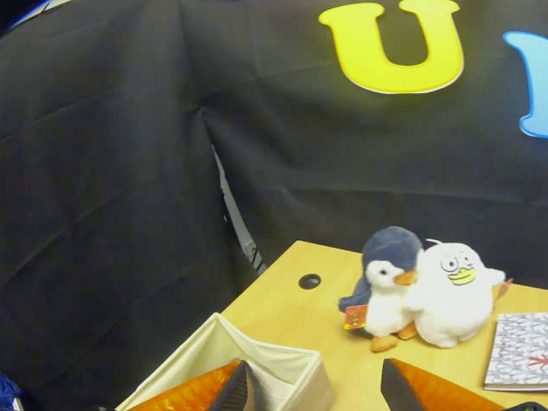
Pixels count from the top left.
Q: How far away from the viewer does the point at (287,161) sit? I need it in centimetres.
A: About 83.0 centimetres.
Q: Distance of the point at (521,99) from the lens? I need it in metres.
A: Its depth is about 0.367 metres.
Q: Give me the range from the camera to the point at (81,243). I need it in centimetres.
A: It's 73.6 centimetres away.
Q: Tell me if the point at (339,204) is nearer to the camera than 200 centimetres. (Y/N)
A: Y
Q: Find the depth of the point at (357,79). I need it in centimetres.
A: That's 58.9 centimetres.
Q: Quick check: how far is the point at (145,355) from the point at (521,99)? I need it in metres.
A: Estimated: 1.496 metres.
